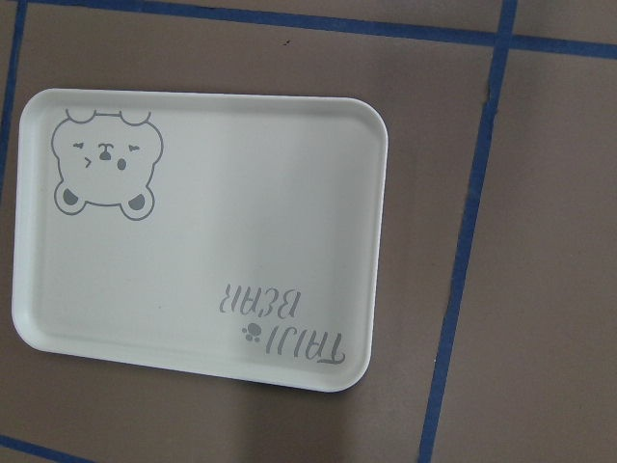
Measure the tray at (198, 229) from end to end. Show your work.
Actual size ≈ 30.7 cm
Edge pixels: (16, 227), (378, 247)
Size in pixels = √((378 - 16)² + (247 - 227)²) = 363 px
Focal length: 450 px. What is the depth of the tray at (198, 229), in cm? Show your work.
Depth = focal length × actual size / size in pixels = 450 × 30.7 / 363 = 38.1 cm
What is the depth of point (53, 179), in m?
0.38
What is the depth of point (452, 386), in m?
0.34
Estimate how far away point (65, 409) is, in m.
0.39
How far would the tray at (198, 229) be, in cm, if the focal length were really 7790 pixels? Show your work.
Depth = focal length × actual size / size in pixels = 7790 × 30.7 / 363 = 658.8 cm
